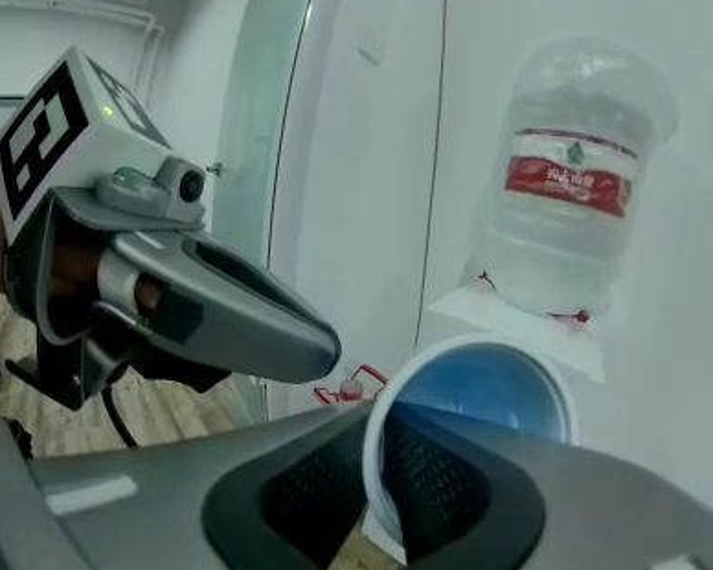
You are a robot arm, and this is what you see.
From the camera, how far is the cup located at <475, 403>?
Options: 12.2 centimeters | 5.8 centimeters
12.2 centimeters
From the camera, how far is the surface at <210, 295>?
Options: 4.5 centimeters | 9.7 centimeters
9.7 centimeters
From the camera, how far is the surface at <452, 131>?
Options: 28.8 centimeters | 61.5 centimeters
61.5 centimeters
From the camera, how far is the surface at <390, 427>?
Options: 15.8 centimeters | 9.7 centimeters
9.7 centimeters
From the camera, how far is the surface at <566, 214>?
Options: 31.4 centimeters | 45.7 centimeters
31.4 centimeters
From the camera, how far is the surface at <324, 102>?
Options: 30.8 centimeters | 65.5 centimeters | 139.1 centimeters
65.5 centimeters
